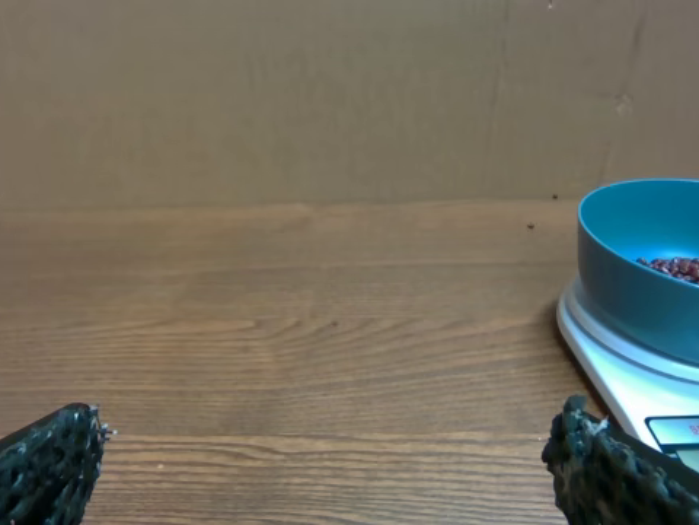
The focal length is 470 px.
how far behind point (635, 349), depth-wise, is point (570, 61), in centimetres? A rough figure will do. 23
Depth estimate for point (217, 320), please. (Unit: centimetres) A rough figure will do. 40
Point (242, 72) vs point (420, 395): how much deeper into the scene is the first, in centimetres? A rough figure will do. 22
Can you estimate how far point (570, 61) is from point (420, 395), in centimetres? A rough figure will do. 43
Range to point (674, 238), in centimetres? A rough figure will do. 38
